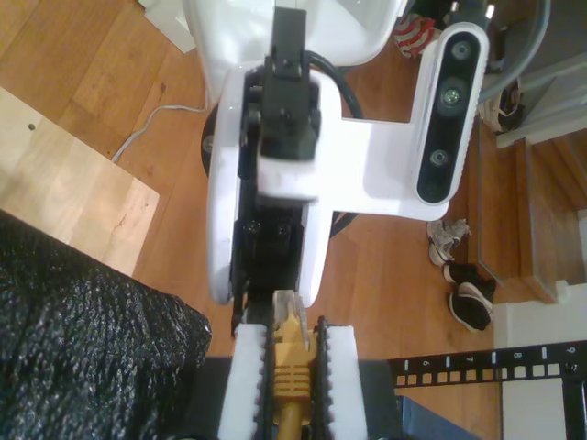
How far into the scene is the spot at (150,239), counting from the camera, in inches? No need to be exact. 69 in
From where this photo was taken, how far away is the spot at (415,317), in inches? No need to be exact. 111 in
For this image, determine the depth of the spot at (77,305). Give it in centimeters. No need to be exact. 54 cm
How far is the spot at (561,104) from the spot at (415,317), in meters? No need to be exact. 2.07 m
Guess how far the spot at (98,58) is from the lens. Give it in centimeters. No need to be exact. 174 cm
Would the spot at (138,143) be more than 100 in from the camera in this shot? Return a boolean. false
